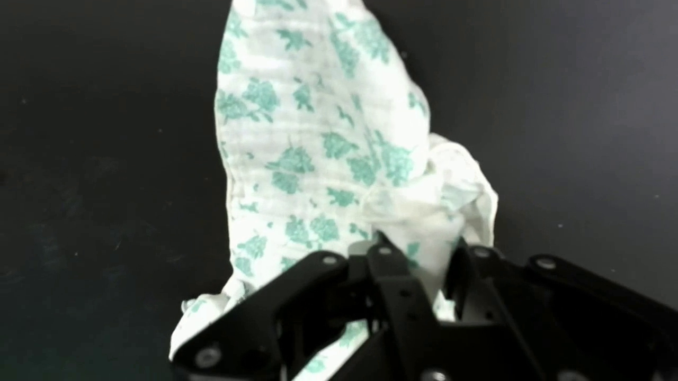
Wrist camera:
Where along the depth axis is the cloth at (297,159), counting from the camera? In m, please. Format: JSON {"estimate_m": 0.168}
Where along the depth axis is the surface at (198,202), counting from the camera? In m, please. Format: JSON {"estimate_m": 0.194}
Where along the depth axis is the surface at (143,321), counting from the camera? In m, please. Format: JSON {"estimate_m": 0.245}
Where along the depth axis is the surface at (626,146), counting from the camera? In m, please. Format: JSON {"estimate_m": 0.151}
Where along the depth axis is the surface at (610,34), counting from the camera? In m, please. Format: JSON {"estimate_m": 0.134}
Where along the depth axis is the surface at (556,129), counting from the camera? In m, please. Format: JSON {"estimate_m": 0.152}
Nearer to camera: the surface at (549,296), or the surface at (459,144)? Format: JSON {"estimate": "surface at (549,296)"}
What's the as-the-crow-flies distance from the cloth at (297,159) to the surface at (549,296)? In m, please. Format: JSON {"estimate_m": 0.106}
